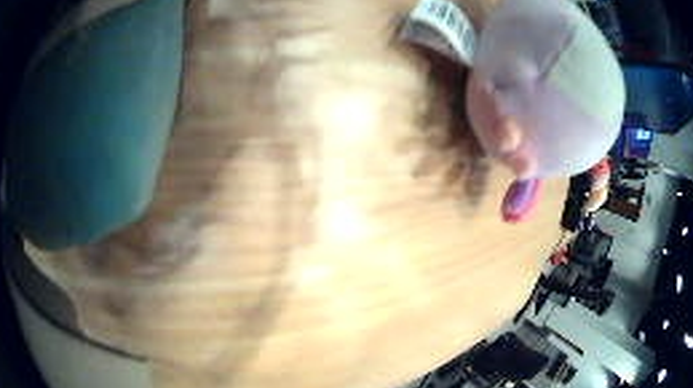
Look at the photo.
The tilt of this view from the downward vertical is 23°.
